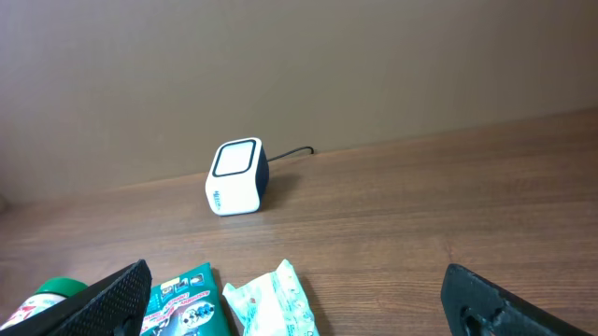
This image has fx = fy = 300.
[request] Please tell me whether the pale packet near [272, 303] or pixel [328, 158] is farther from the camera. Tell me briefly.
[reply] Looks like pixel [328, 158].
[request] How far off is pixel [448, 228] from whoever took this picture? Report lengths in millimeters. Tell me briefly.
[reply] 358 millimetres from the camera.
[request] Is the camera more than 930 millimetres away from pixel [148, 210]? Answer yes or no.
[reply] no
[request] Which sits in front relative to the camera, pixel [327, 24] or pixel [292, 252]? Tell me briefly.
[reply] That would be pixel [292, 252].
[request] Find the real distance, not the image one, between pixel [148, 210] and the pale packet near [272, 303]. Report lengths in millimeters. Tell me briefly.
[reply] I'd say 429 millimetres.
